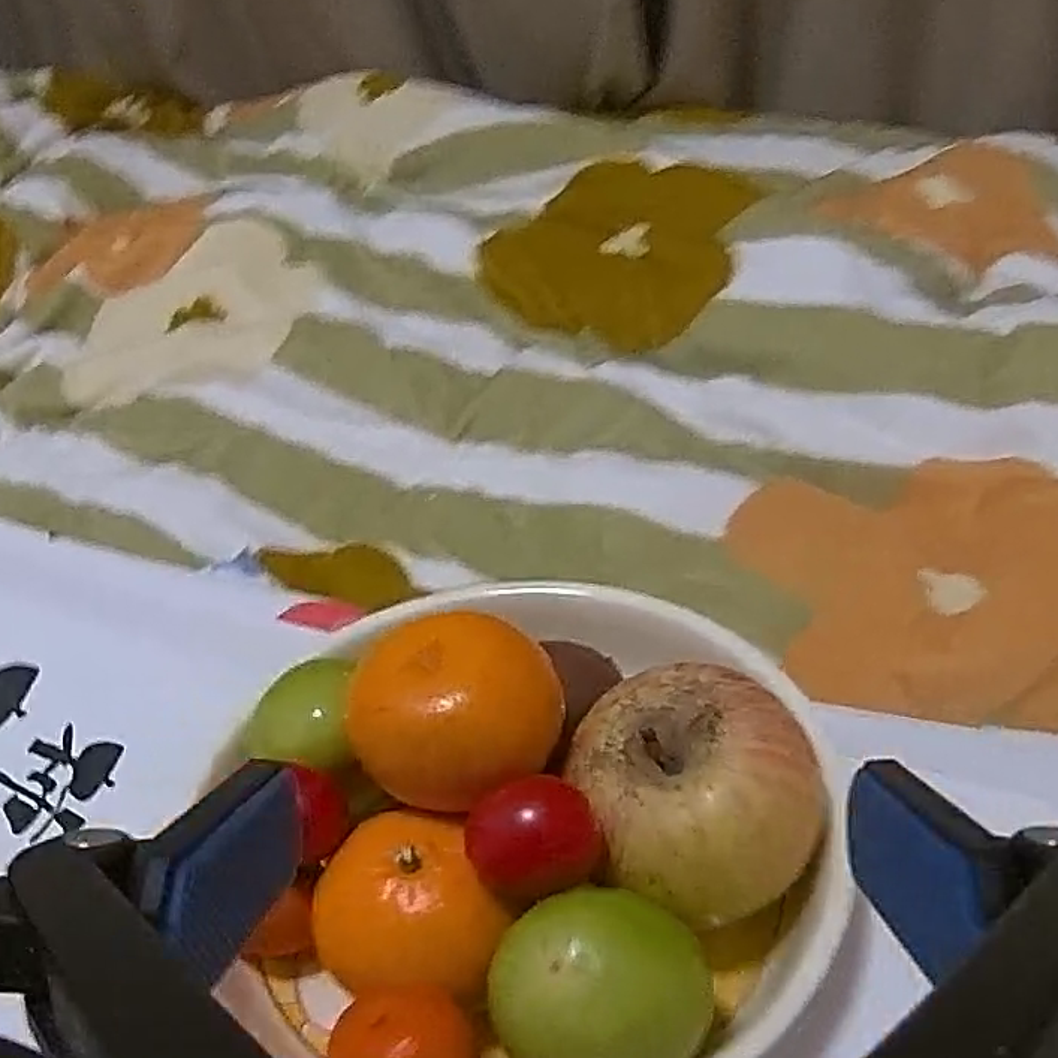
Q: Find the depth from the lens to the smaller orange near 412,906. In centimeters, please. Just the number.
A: 26.9
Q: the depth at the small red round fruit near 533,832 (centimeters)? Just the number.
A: 26.4
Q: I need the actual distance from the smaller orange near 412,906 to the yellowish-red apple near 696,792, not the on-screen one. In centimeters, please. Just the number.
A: 7.7
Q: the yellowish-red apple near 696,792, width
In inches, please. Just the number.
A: 2.3
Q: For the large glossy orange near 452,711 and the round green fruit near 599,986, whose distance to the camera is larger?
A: large glossy orange
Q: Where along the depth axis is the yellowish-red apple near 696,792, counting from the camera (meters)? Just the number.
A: 0.271
